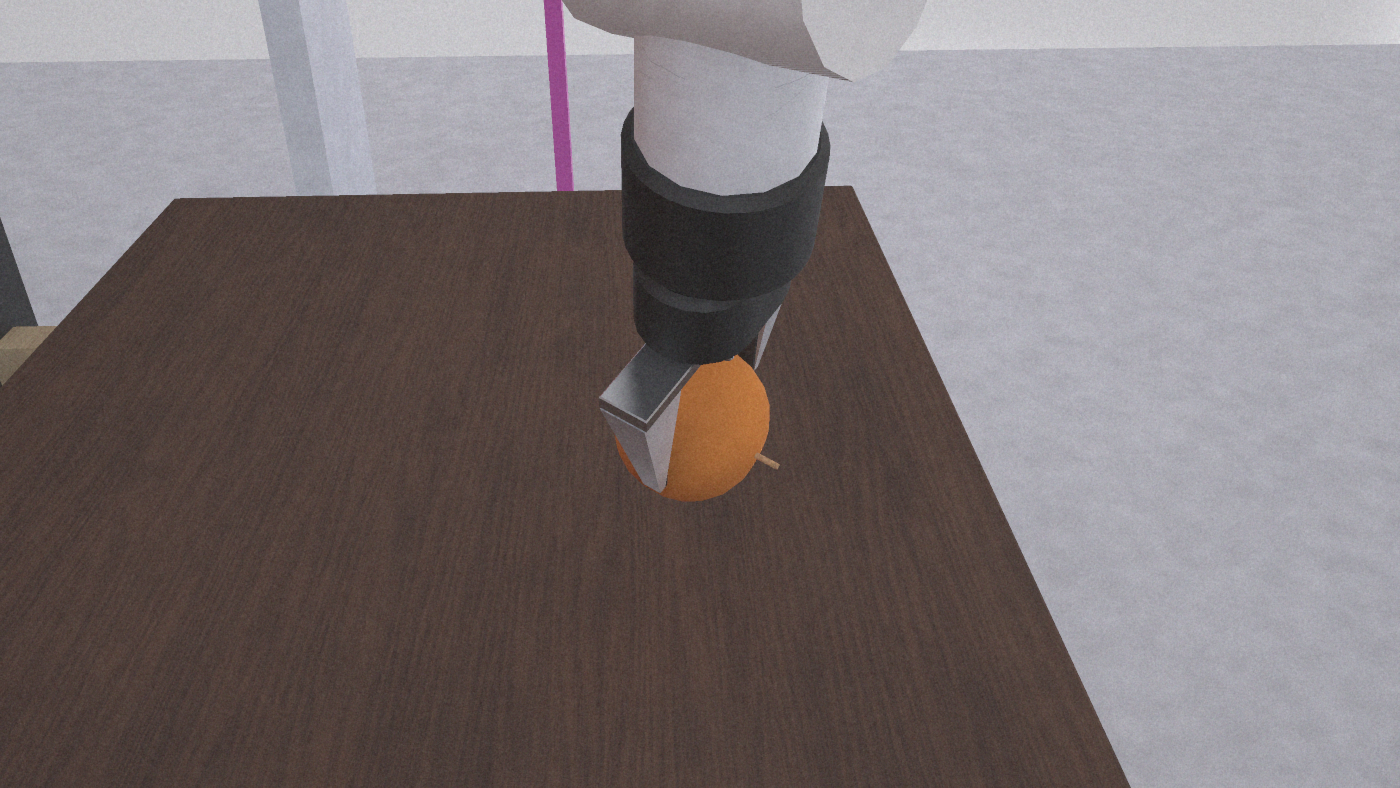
Operator: How much farther off is the surface at <508, 487> than the surface at <689, 407> (mm)?
Robot: The gap is 157 mm.
Operator: How much farther off is the surface at <1359, 571> than the surface at <749, 433> (mm)?
Robot: The gap is 1222 mm.
Operator: Please tell me the depth of the surface at <1331, 88> as seen from the camera. Answer in mm.
Robot: 3733 mm.
Operator: Tell me how far into the scene the surface at <183, 85> sits, measured from the camera. Answer in mm.
Robot: The surface at <183, 85> sits about 3749 mm away.
